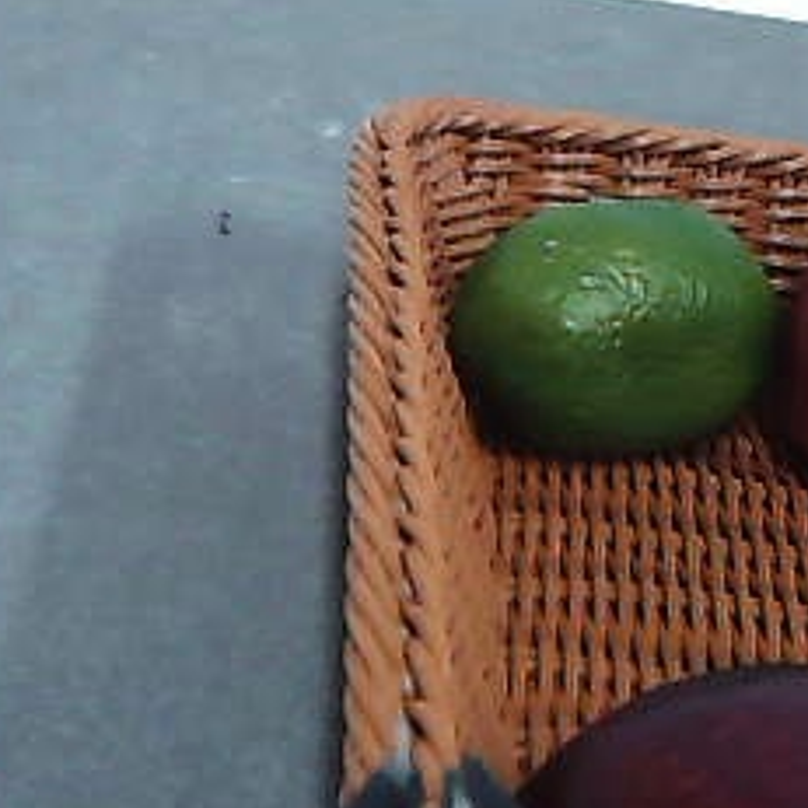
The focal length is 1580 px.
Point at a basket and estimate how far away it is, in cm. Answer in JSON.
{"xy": [526, 589], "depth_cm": 32.5}
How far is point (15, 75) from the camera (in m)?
0.535
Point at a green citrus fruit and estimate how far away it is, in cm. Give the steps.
Location: (613, 320)
Edges: (613, 201), (613, 452)
Span in the image = 452 - 201 = 251 px
True span ≈ 5.6 cm
Distance = focal length · true span / span in the image = 1580 · 5.6 / 251 = 35.3 cm
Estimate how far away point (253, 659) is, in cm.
31.1
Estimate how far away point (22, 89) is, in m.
0.528
